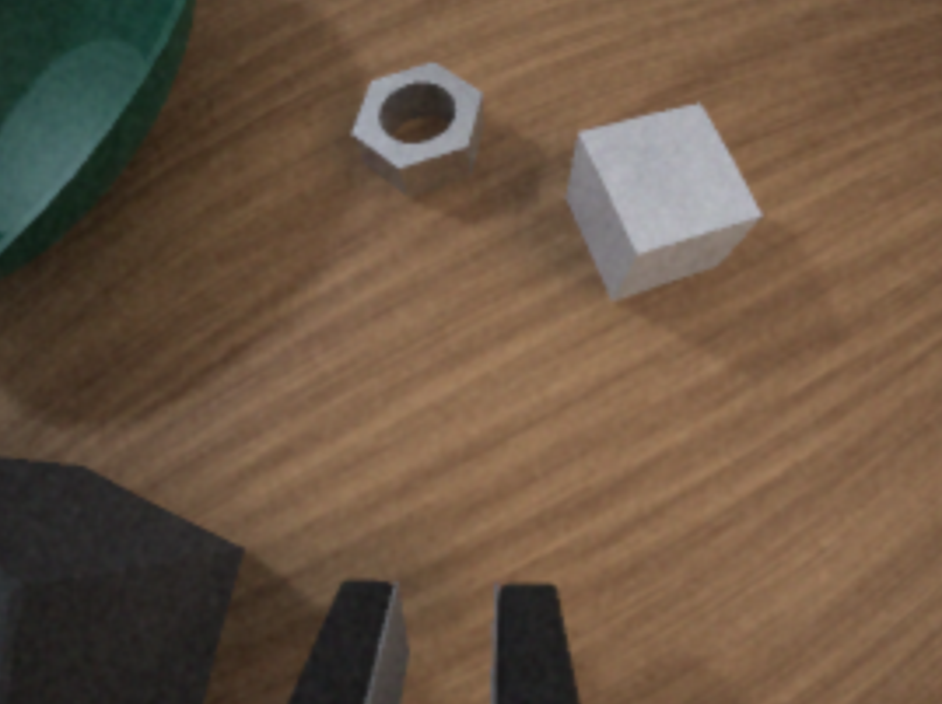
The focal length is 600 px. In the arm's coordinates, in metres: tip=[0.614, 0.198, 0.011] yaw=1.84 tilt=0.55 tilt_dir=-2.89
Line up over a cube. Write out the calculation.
Cube: pixel (656, 197)
Spot straight below the gripper: (461, 594)
Offset right in the picture ≈ 0.035 m
Offset up in the picture ≈ 0.072 m
Picture right, in the arm's axes = (cos(yaw), sin(yaw)) = (cos(1.84), sin(1.84)) = (-0.266, 0.964)
Picture up, in the arm's axes = (-sin(yaw), cos(yaw)) = (-0.964, -0.266)
Move = offset right × picture right + offset up × picture up = 0.035 × (-0.266, 0.964) + 0.072 × (-0.964, -0.266) = (-0.079, 0.015) m
Goal = tip + move = (0.614, 0.198) + (-0.079, 0.015) = (0.535, 0.213) m
Distance to move = √((-0.079)² + 0.015²) = 0.080 m
Already lined up (within 0.02 m)? 0.080 ≥ 0.02, so no
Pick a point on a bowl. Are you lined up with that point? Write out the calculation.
Bowl: pixel (26, 103)
Spot straight below the gripper: (461, 594)
Offset right in the picture ≈ -0.146 m
Offset up in the picture ≈ 0.135 m
Picture right, in the arm's axes = (cos(yaw), sin(yaw)) = (cos(1.84), sin(1.84)) = (-0.266, 0.964)
Picture up, in the arm's axes = (-sin(yaw), cos(yaw)) = (-0.964, -0.266)
Move = offset right × picture right + offset up × picture up = -0.146 × (-0.266, 0.964) + 0.135 × (-0.964, -0.266) = (-0.091, -0.177) m
Goal = tip + move = (0.614, 0.198) + (-0.091, -0.177) = (0.523, 0.021) m
Distance to move = √((-0.091)² + (-0.177)²) = 0.199 m
Lined up (within 0.02 m)? 0.199 ≥ 0.02, so no
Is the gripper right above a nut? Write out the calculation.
Nut: pixel (407, 106)
Spot straight below the gripper: (461, 594)
Offset right in the picture ≈ -0.015 m
Offset up in the picture ≈ 0.108 m
Picture right, in the arm's axes = (cos(yaw), sin(yaw)) = (cos(1.84), sin(1.84)) = (-0.266, 0.964)
Picture up, in the arm's axes = (-sin(yaw), cos(yaw)) = (-0.964, -0.266)
Move = offset right × picture right + offset up × picture up = -0.015 × (-0.266, 0.964) + 0.108 × (-0.964, -0.266) = (-0.100, -0.043) m
Goal = tip + move = (0.614, 0.198) + (-0.100, -0.043) = (0.514, 0.155) m
Distance to move = √((-0.100)² + (-0.043)²) = 0.109 m
Lined up (within 0.02 m)? 0.109 ≥ 0.02, so no
